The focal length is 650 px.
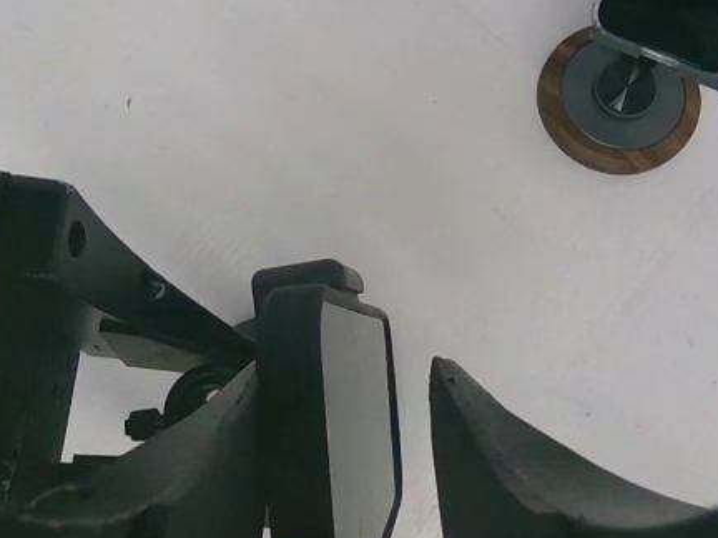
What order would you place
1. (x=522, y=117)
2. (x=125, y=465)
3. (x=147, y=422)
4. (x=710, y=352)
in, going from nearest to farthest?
1. (x=125, y=465)
2. (x=147, y=422)
3. (x=710, y=352)
4. (x=522, y=117)

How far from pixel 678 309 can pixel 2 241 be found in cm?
34.0

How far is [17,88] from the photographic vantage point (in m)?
0.391

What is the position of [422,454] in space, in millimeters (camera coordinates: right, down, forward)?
(34, 99, 340)

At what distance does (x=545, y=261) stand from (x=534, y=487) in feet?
0.987

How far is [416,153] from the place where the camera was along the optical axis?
0.379m

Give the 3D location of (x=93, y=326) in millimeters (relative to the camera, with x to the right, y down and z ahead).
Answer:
(-61, 13, 150)

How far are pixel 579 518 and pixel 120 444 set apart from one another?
328 millimetres

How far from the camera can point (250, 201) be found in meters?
0.373

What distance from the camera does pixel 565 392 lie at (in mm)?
347

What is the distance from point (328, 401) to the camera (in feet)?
0.408

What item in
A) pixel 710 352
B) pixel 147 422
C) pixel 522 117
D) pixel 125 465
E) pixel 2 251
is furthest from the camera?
pixel 522 117

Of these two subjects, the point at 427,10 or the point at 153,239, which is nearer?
the point at 153,239

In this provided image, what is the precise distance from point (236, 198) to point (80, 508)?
1.037 feet

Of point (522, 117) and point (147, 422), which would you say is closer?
point (147, 422)

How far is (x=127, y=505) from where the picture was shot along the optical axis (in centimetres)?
7.0

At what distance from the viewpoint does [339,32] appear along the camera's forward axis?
397mm

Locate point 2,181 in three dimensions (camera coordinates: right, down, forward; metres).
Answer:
(-0.070, -0.017, 0.127)

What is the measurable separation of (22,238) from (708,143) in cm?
37.5

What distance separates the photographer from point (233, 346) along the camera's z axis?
0.189m

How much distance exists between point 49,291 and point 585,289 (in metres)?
0.298

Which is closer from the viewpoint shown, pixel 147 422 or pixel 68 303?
pixel 68 303

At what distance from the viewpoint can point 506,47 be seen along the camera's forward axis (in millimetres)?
393
